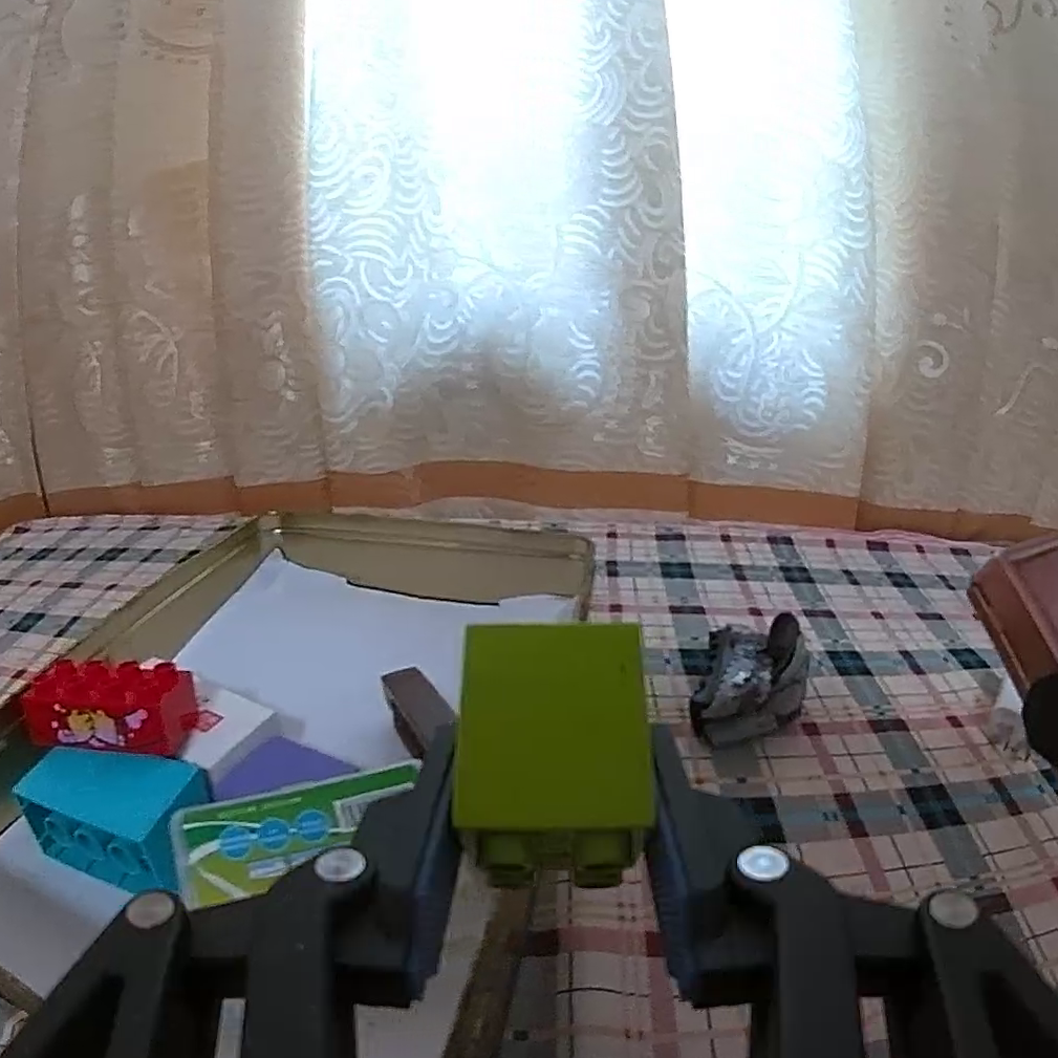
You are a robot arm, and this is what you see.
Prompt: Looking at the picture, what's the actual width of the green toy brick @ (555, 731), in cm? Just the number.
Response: 3.1

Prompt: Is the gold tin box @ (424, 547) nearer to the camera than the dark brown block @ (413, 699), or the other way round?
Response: dark brown block

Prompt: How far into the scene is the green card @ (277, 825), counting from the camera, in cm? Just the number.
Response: 15.0

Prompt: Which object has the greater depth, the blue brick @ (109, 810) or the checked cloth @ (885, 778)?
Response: checked cloth

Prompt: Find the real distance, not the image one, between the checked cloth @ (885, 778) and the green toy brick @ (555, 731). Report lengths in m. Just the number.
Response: 0.203

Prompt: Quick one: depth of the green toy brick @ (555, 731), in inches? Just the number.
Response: 3.9

